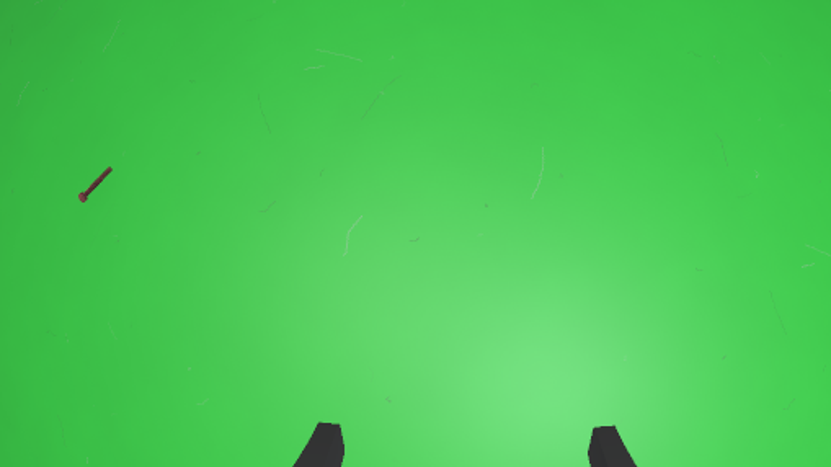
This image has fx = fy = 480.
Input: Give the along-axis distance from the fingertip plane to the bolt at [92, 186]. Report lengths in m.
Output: 0.064 m or so.
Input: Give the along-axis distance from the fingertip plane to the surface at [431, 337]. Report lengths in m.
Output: 0.040 m or so.
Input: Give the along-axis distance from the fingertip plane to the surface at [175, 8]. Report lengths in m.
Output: 0.119 m or so.
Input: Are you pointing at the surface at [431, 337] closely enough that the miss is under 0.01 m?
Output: no
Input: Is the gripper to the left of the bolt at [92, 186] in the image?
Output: no
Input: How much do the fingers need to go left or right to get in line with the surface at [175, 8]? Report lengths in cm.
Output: Roughly 15.7 cm to the left for the surface at [175, 8].
